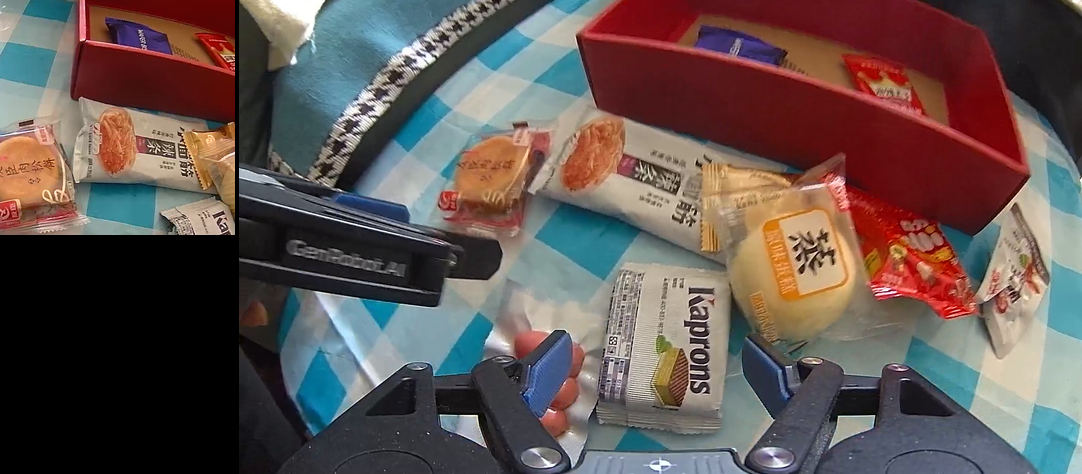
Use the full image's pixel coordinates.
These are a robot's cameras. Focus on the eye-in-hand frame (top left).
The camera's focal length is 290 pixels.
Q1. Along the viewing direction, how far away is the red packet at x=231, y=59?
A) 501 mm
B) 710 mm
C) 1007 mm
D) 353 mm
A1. D)

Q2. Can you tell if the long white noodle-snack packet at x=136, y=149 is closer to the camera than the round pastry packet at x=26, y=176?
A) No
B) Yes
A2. A)

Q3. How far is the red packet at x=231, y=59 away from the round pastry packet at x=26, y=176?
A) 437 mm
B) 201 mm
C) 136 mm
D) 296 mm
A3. D)

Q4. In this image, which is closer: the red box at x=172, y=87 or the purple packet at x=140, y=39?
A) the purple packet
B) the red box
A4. B)

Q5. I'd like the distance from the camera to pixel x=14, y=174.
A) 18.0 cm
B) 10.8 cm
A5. A)

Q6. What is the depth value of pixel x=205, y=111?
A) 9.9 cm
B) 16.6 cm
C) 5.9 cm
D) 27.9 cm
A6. D)

